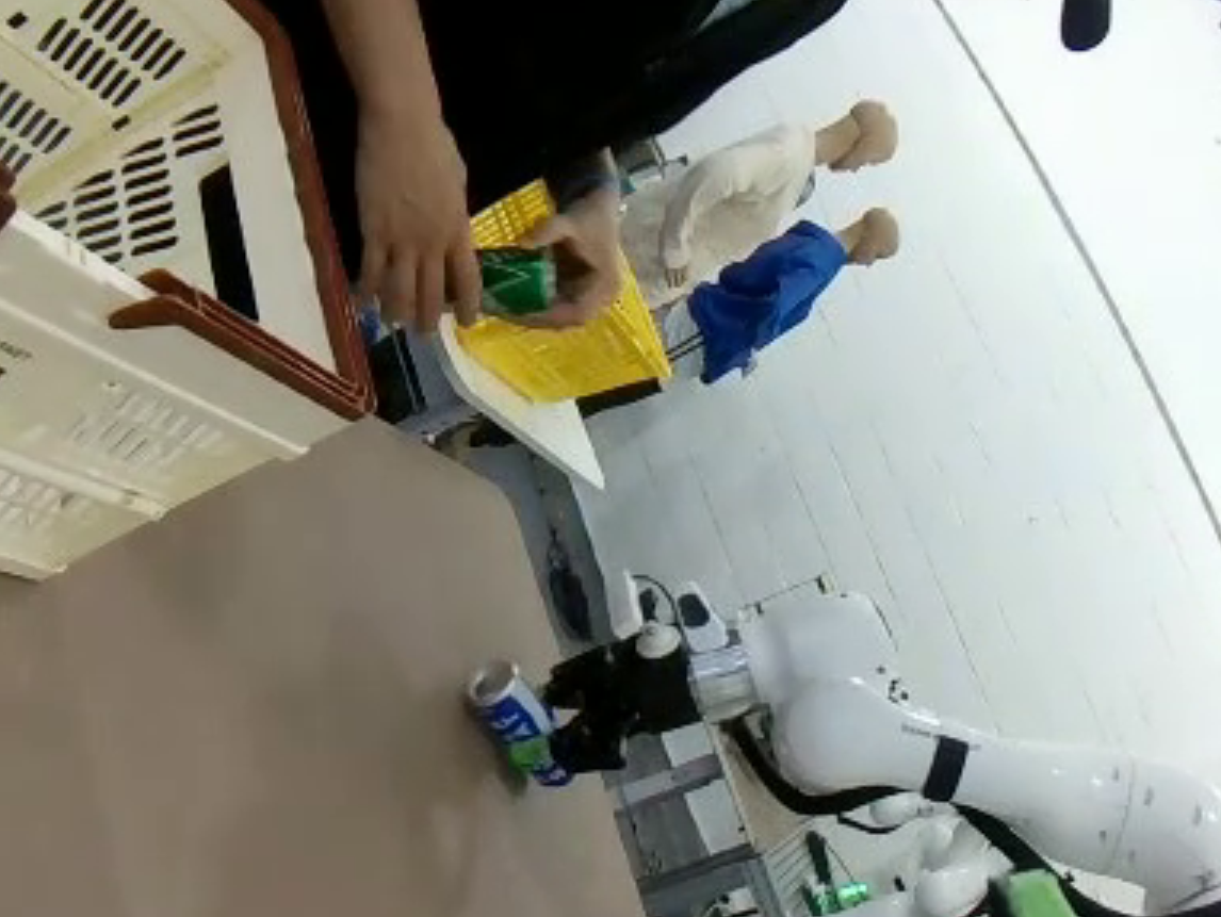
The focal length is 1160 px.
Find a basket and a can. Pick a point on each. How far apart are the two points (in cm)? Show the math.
Basket: at (554, 372), depth ≈ 143.8 cm
Can: at (503, 701), depth ≈ 103.8 cm
Gap in the image plane ≈ 36.9 cm
Depth gap = 143.8 - 103.8 = 40.0 cm
Distance = sqrt(gap in the image plane^2 + depth gap^2) = sqrt(36.9^2 + 40.0^2) = 54.4 cm
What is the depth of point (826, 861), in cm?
278.5
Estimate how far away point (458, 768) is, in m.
1.01
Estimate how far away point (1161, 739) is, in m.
3.50
